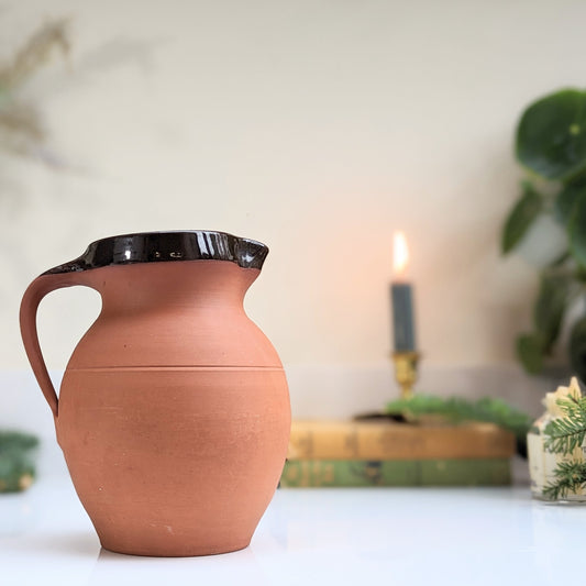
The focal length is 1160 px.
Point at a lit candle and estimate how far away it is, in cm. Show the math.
Location: (401, 298)
Endpoints: (398, 232), (405, 351)
Span in pixels = sqrt((405 - 398)^2 + (351 - 232)^2) = 119 px
Physical span ≈ 10.5 cm
Depth = focal length * physical span / span in pixels = 1160 * 10.5 / 119 = 102.4 cm
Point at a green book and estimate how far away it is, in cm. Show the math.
Location: (397, 472)
Endpoints: (283, 474), (509, 472)
Span in pixels = sqrt((509 - 283)^2 + (474 - 472)^2) = 226 px
Physical span ≈ 18.2 cm
Depth = focal length * physical span / span in pixels = 1160 * 18.2 / 226 = 93.4 cm
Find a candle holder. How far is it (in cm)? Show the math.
Location: (406, 371)
Endpoints: (406, 352), (406, 398)
Span in pixels = 398 - 352 = 46 px
Physical span ≈ 4.0 cm
Depth = focal length * physical span / span in pixels = 1160 * 4.0 / 46 = 100.9 cm
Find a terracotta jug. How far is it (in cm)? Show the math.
Location: (168, 394)
Endpoints: (148, 233), (188, 554)
Span in pixels = sqrt((188 - 148)^2 + (554 - 233)^2) = 323 px
Physical span ≈ 18.2 cm
Depth = focal length * physical span / span in pixels = 1160 * 18.2 / 323 = 65.4 cm
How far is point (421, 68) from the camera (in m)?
1.104
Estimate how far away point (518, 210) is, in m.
1.086
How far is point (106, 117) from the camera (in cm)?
102.1
